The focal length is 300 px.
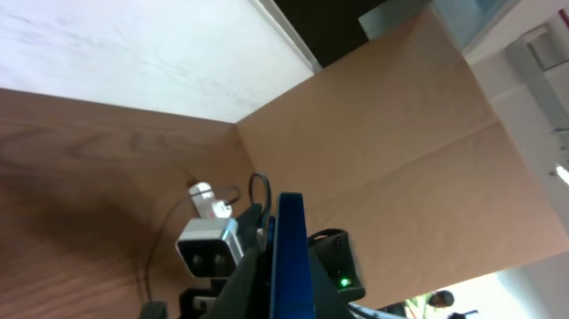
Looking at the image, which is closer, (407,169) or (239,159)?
(407,169)

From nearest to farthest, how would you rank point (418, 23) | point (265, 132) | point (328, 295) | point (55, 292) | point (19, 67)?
point (328, 295) → point (55, 292) → point (19, 67) → point (418, 23) → point (265, 132)

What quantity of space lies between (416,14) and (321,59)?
1.063 ft

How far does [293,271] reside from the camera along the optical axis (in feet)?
0.213

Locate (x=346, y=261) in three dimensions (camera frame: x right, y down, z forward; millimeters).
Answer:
(60, 99, 287)

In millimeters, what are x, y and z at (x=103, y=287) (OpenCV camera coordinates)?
(-264, 187, 429)

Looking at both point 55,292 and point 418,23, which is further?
point 418,23

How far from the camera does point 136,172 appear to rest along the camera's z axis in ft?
1.936

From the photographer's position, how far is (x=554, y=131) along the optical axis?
2.941 m

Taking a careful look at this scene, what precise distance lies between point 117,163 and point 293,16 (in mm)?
540

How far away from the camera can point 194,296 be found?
24.9 centimetres

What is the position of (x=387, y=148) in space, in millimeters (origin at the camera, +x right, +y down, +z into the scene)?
(335, -37, 963)

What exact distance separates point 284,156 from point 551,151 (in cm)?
331.6

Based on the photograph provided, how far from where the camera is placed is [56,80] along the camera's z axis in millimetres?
469

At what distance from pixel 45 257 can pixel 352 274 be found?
1.276 feet

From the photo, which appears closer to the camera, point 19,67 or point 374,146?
point 19,67

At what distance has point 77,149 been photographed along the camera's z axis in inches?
19.49

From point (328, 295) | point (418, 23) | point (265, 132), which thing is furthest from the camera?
point (265, 132)

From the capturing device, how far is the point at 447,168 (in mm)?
909

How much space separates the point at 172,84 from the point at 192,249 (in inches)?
20.52

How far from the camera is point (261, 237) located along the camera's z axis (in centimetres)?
23.6

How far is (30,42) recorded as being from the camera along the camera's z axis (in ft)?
1.256

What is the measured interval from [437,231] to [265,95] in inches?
27.79
